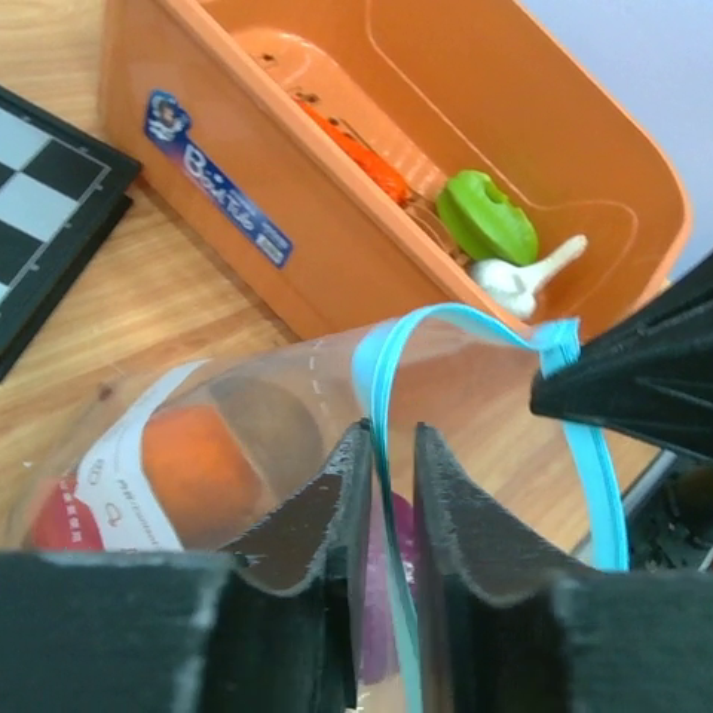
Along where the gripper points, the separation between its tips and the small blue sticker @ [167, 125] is 25.8 cm.
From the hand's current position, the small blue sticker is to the left.
